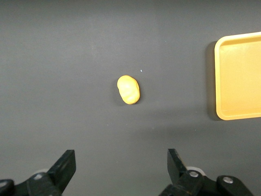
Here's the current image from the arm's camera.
<question>The potato near [128, 90]: how wide? In m, please. No need to be exact. Just the number.</question>
<answer>0.07</answer>
<question>Can you tell how far the tray near [238, 78] is from the camera? In m, please. No need to be exact. Just the number.</question>
<answer>0.51</answer>
<question>What length does the potato near [128, 90] have? In m, please. No need to be exact. Just the number.</question>
<answer>0.09</answer>
<question>how far away is the potato near [128, 90] from the camera in this shot
In m, please. No need to be exact. Just the number.</question>
<answer>0.48</answer>
